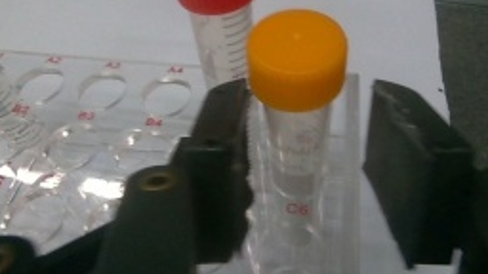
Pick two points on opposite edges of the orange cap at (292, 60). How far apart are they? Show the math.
Physical span ≈ 1.9 cm
Edges: (248, 60), (345, 60)
Span in pixels = 345 − 248 = 97 px
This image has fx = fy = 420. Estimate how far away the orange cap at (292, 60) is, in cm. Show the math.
Distance = focal length × physical span ÷ span in pixels = 420 × 1.9 ÷ 97 = 8.2 cm
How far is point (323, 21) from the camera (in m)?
0.086
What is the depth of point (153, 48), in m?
0.262
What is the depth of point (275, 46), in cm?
8.2
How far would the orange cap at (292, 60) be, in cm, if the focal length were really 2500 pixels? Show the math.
Distance = focal length × physical span ÷ span in pixels = 2500 × 1.9 ÷ 97 = 49.0 cm
